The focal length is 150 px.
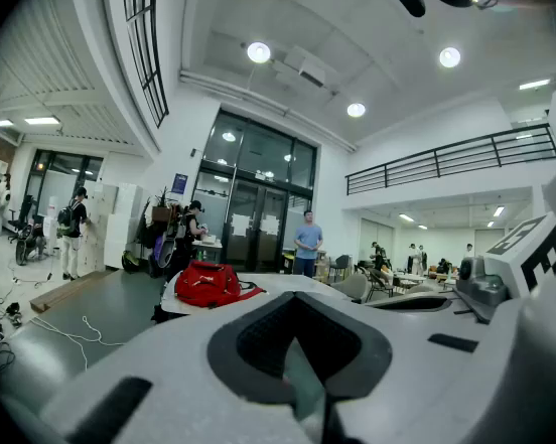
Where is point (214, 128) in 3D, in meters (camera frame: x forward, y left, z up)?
(3.651, 1.786, 2.538)

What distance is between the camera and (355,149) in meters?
5.013

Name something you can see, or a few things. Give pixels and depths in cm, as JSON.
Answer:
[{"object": "red bag", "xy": [205, 283], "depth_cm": 78.3}]

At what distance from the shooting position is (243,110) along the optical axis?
146.56 inches

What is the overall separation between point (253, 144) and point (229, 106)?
1307 mm

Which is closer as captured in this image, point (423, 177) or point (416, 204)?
point (423, 177)

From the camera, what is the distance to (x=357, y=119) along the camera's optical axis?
3833mm

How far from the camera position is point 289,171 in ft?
15.192

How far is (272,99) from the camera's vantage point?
372.2cm

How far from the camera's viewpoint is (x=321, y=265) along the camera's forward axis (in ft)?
10.865

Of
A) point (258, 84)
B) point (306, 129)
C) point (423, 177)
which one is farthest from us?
point (306, 129)

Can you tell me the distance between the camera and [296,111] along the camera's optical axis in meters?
4.043

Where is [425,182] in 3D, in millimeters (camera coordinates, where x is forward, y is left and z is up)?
(2783, -3704, 995)

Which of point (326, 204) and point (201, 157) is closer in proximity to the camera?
point (201, 157)

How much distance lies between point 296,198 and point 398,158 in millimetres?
3366

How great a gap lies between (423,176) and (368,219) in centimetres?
270.8

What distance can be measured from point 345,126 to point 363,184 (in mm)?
2081

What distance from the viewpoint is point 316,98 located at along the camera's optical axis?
3.469 meters
